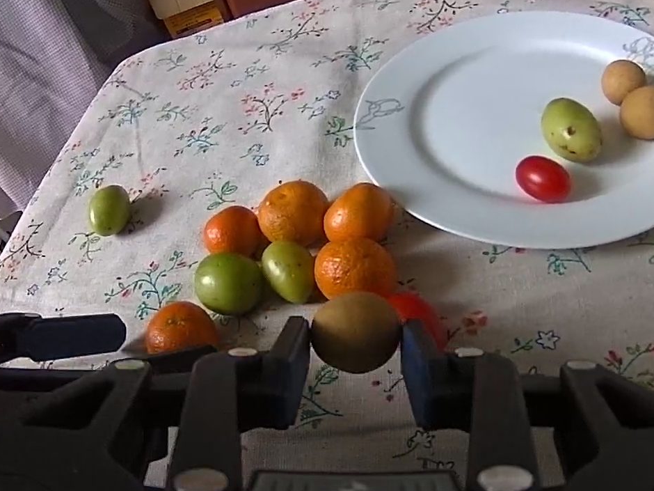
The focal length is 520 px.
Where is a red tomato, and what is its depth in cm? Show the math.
Location: (542, 179)
Endpoints: (518, 162), (568, 196)
Size in the image = sqrt((568 - 518)**2 + (196 - 162)**2) = 60 px
Real size ~ 2.7 cm
Depth = focal length * real size / size in the image = 520 * 2.7 / 60 = 23.4 cm
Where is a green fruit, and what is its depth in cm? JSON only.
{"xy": [570, 130], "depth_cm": 22.6}
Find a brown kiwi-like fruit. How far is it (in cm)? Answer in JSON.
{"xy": [356, 332], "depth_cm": 13.4}
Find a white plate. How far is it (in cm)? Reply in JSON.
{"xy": [450, 130], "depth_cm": 28.1}
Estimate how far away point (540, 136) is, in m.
0.259
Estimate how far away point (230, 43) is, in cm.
44.6
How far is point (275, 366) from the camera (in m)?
0.104
